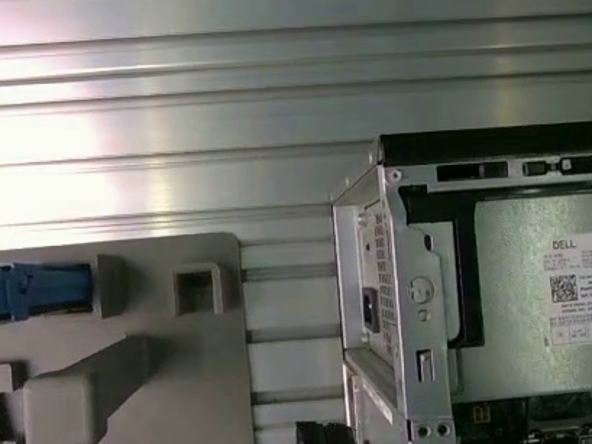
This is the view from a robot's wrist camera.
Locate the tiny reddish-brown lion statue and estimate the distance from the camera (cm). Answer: Not in view
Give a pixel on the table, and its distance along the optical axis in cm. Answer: (x=116, y=149), 37.5 centimeters
